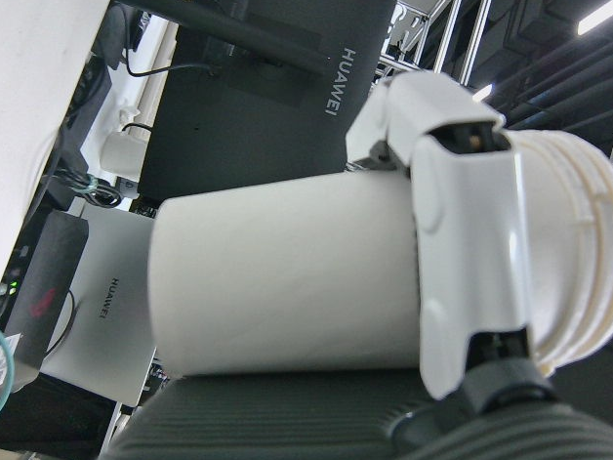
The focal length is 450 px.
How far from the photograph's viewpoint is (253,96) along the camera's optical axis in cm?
71.8

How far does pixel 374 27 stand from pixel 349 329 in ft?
2.317

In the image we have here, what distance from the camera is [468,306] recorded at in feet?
0.266

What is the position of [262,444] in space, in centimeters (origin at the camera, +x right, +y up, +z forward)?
(-0.9, -4.2, 8.8)

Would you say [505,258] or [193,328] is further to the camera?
[193,328]

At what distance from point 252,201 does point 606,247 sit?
0.083 m

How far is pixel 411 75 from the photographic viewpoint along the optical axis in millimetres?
109

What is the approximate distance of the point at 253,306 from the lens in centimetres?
10.5

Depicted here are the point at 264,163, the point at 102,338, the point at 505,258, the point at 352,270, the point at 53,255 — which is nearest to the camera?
the point at 505,258

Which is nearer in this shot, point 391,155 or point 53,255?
point 391,155

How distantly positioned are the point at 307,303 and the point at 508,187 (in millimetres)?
49

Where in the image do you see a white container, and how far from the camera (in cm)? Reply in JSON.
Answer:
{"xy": [288, 287], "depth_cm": 10.4}

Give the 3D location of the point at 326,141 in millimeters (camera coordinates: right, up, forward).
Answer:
(32, 141, 721)

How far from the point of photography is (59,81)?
45.1cm

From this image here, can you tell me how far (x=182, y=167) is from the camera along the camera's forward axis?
0.738 m

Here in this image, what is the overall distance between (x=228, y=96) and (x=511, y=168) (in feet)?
2.261

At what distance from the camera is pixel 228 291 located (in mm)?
106

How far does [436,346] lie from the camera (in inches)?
3.50
